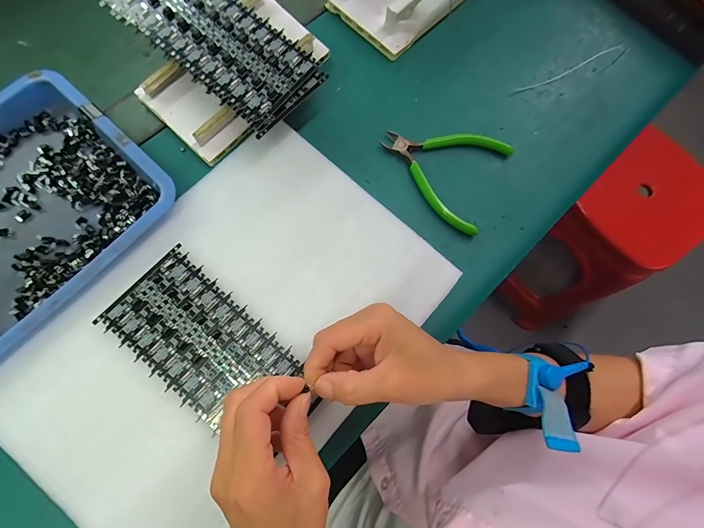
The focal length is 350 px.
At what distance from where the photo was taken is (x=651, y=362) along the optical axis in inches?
11.22

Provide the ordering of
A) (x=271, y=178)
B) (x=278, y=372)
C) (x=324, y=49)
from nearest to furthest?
(x=278, y=372)
(x=271, y=178)
(x=324, y=49)

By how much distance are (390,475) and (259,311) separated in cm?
23.1

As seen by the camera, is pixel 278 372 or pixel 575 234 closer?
pixel 278 372

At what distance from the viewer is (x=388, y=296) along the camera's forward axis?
0.295 m

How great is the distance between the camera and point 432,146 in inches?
12.91

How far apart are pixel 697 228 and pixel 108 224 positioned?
3.687 feet

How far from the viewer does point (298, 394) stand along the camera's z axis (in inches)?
8.10

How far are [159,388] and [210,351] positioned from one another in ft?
0.139

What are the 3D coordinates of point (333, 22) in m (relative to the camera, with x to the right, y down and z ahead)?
(-0.019, -0.244, 0.358)

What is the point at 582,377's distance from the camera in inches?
10.46

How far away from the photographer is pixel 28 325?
0.814ft

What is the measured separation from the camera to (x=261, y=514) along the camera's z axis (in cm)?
16.5

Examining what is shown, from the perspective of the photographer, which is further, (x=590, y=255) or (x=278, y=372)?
(x=590, y=255)

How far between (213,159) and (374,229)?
0.154 m

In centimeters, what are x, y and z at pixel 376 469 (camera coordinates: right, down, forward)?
(2.6, 22.1, 37.8)

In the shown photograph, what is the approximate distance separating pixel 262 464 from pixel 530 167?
33.8 cm

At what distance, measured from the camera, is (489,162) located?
33.8 centimetres

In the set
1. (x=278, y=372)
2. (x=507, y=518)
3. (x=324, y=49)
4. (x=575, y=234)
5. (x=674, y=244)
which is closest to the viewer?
(x=507, y=518)

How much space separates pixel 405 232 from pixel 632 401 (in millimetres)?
214

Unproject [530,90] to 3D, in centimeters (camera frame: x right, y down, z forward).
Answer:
(17.8, -17.2, 35.5)

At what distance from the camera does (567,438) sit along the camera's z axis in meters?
0.226

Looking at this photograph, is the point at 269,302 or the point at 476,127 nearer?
the point at 269,302
